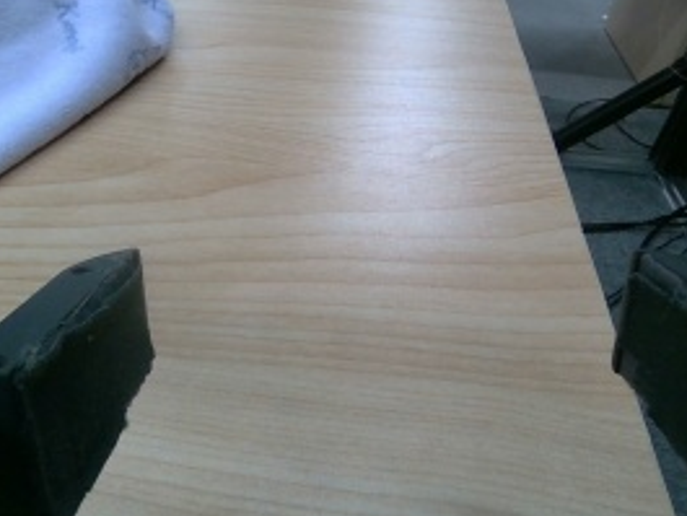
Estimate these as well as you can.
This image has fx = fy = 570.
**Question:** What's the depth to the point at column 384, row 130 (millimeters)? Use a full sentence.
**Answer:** The point at column 384, row 130 lies at roughly 227 millimeters from the camera.

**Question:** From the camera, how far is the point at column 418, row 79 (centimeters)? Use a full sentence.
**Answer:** Seen from the camera, the point at column 418, row 79 lies at a depth of 26.0 centimeters.

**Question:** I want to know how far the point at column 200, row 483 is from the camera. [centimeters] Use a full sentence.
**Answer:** From the viewpoint of this photo, the point at column 200, row 483 is 12.3 centimeters away.

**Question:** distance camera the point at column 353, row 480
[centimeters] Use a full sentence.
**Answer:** The depth of the point at column 353, row 480 is 12.6 centimeters.

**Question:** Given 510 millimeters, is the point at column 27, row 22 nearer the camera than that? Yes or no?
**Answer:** Yes

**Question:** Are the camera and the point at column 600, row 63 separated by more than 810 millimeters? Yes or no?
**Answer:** Yes

